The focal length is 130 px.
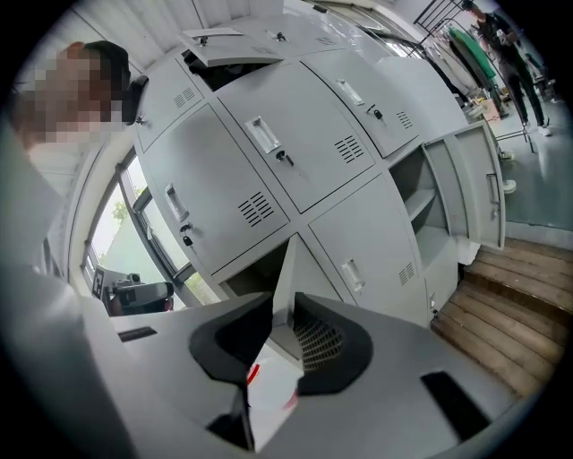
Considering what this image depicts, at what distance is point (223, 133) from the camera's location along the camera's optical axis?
292 mm

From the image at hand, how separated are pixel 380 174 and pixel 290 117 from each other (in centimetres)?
29.0

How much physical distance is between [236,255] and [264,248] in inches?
2.92

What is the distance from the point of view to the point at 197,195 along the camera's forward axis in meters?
0.307

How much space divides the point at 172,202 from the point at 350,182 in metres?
0.483

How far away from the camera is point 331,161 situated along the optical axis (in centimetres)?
31.5

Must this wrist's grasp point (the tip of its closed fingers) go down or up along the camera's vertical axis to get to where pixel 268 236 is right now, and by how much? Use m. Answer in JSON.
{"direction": "up", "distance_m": 0.028}

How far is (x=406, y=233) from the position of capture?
350mm

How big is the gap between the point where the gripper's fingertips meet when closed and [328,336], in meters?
0.054

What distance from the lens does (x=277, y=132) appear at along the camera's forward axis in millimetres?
300

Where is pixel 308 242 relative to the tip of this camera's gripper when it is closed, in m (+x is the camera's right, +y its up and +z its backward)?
(0.061, 0.011, -0.228)

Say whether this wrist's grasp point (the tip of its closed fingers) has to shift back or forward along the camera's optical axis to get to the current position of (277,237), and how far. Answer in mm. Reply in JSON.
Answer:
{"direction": "forward", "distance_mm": 222}

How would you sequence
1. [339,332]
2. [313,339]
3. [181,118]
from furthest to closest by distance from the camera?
[181,118]
[313,339]
[339,332]

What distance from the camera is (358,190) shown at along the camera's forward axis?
32.7 cm

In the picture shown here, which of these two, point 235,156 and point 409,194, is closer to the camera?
point 235,156

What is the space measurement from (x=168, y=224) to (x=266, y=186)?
0.298 m

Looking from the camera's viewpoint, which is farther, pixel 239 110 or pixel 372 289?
pixel 372 289

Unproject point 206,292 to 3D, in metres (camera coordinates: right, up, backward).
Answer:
(-0.987, -0.820, -1.416)

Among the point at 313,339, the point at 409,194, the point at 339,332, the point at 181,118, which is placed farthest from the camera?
the point at 409,194

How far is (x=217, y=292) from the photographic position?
0.335 meters

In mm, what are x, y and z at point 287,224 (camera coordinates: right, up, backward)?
(2, 3, -327)

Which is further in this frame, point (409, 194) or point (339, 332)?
point (409, 194)

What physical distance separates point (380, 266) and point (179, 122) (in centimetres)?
74.6

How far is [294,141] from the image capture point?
0.305 meters

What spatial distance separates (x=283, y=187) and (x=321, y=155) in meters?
0.129

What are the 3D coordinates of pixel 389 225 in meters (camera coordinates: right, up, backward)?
(0.304, 0.001, -0.343)

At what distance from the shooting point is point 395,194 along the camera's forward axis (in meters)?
0.335
